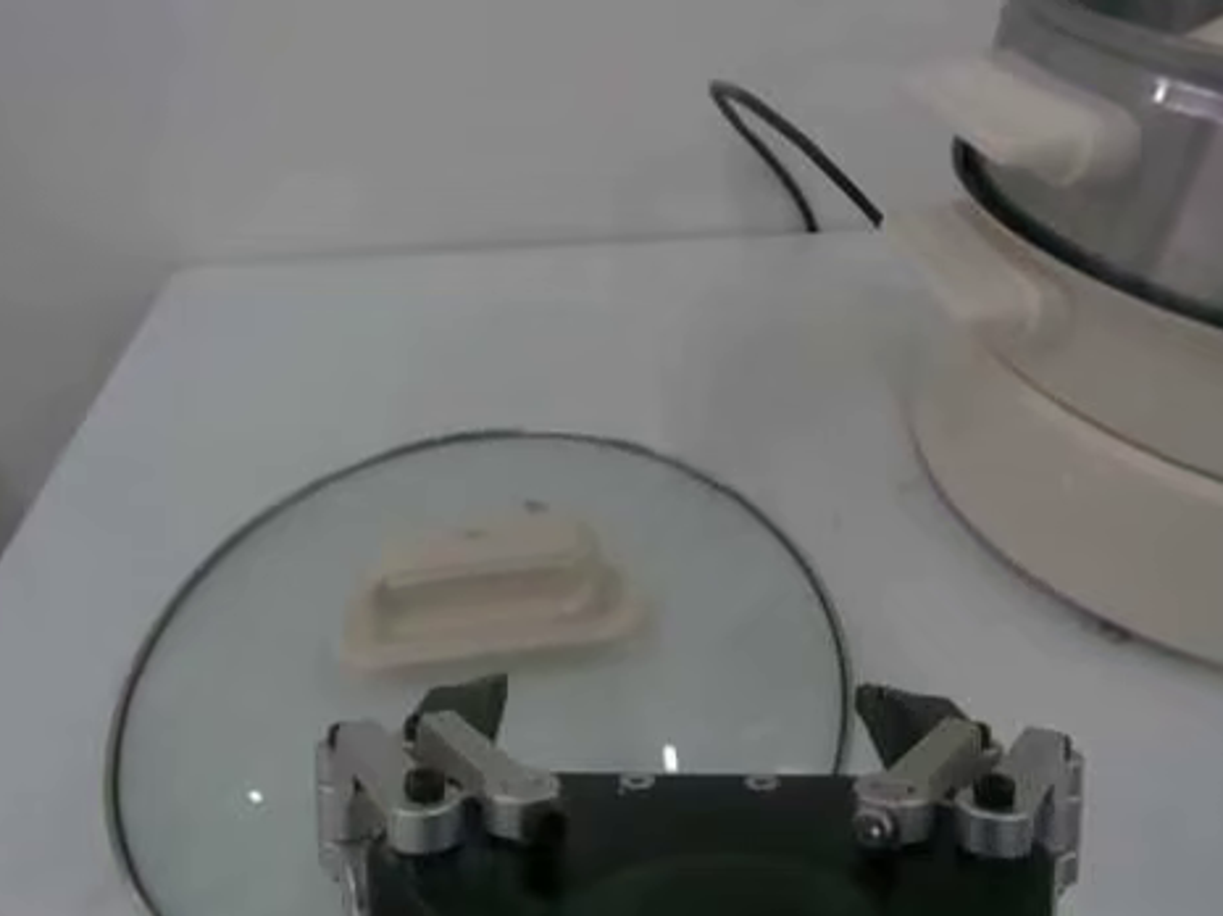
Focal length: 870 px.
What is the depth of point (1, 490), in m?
0.681
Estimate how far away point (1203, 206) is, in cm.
27.2
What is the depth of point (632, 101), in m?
0.574
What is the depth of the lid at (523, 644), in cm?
34.8
